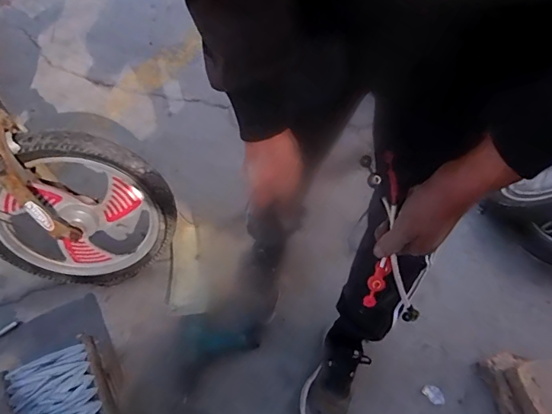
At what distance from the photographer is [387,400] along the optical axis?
1.064m

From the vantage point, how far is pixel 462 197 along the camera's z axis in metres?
0.450

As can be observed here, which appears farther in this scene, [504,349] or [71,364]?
[504,349]

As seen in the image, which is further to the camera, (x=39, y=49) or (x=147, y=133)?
(x=39, y=49)

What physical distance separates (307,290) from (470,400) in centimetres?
46.2

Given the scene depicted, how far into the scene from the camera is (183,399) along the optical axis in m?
1.017

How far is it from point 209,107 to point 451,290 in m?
0.910

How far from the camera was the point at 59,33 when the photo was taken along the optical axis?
1.587 m

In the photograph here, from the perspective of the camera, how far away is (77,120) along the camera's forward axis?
4.498 ft

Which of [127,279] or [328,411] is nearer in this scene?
[328,411]

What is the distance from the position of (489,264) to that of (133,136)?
110.9 cm

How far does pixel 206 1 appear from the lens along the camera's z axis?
1.275ft

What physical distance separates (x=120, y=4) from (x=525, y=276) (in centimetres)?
161.5

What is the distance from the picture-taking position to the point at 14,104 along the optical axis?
1.363 metres

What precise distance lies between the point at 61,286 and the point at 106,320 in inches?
6.60

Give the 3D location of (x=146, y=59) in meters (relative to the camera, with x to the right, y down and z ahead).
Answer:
(-0.440, -0.496, 1.511)

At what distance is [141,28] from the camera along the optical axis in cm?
158.3

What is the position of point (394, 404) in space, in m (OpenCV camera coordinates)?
(0.282, 0.475, 1.057)

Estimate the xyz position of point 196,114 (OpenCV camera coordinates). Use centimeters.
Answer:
(-26.0, -29.6, 143.8)

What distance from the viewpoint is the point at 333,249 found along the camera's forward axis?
3.970 feet

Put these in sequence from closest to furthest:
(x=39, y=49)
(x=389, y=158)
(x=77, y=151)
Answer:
1. (x=389, y=158)
2. (x=77, y=151)
3. (x=39, y=49)

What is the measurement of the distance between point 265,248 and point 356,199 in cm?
32.2

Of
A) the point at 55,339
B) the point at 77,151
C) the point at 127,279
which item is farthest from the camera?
the point at 127,279
